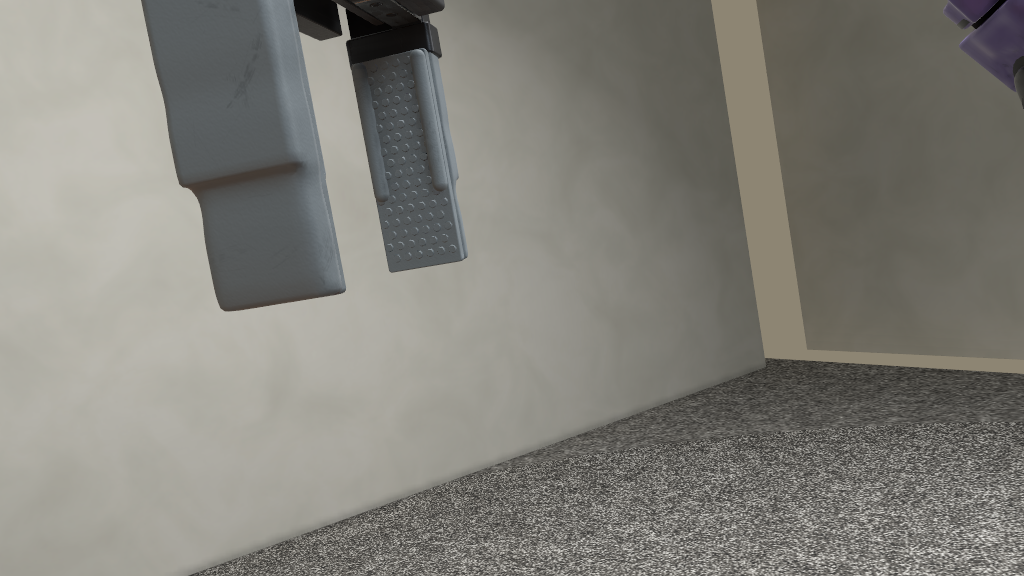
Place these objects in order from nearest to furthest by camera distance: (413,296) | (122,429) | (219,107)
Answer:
1. (219,107)
2. (122,429)
3. (413,296)

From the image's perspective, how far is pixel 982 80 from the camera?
3.712 metres

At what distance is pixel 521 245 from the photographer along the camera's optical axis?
145.11 inches

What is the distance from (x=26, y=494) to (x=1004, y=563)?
2980 millimetres

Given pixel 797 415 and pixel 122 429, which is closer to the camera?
pixel 122 429

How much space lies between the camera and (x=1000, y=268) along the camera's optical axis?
149.67 inches

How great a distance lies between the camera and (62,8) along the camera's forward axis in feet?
8.865

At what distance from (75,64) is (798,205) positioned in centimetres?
386.3

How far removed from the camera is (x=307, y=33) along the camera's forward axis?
26.0 cm

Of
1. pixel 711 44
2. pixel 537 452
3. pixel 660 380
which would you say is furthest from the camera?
pixel 711 44

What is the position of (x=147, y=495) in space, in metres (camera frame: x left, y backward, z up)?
(1.328, -2.801, -0.756)

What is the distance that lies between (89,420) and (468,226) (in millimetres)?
1705

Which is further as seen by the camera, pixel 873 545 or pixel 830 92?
pixel 830 92

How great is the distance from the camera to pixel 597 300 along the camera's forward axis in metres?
3.920

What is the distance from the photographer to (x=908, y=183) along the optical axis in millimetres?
4110

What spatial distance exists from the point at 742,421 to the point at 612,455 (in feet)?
2.169

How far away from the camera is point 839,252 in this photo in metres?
4.533

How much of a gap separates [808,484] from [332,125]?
2.312 meters

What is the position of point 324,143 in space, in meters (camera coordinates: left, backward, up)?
(0.777, -3.188, 0.599)

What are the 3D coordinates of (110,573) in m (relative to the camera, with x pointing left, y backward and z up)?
(1.427, -2.732, -1.014)

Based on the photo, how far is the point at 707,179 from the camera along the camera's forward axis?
4359mm

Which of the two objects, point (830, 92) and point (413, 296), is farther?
point (830, 92)

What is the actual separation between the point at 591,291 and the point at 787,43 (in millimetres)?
2029
